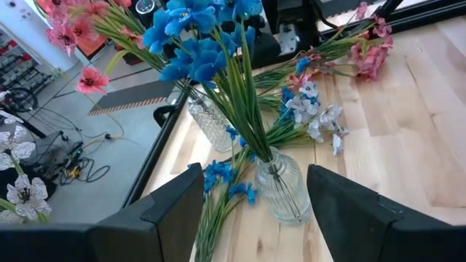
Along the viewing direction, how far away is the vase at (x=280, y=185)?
The depth is 29.2 cm.
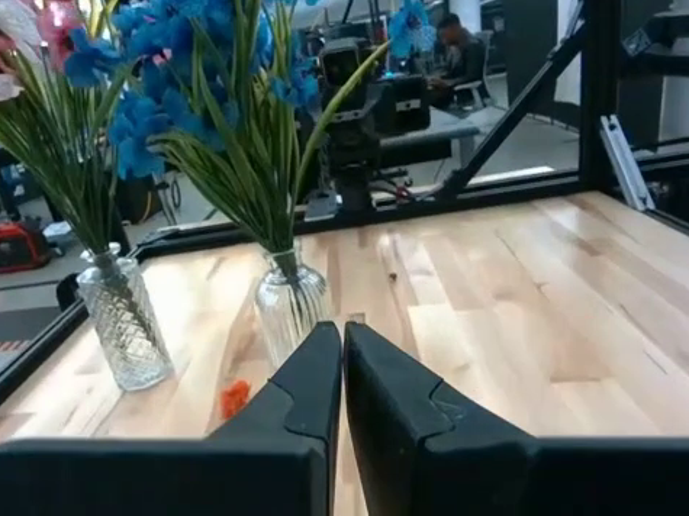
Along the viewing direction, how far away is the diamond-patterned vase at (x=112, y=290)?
The depth is 40.7 cm.
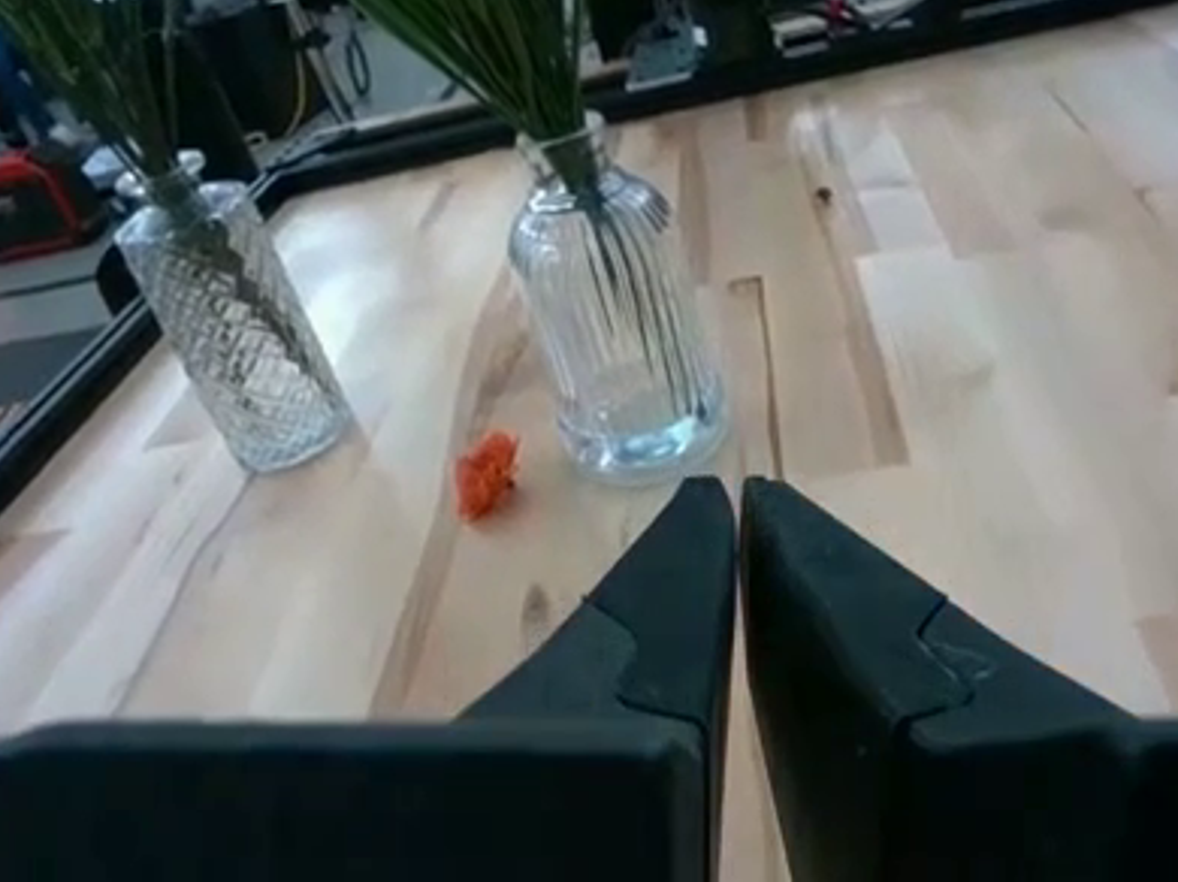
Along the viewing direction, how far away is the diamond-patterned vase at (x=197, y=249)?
The depth is 38.0 cm.
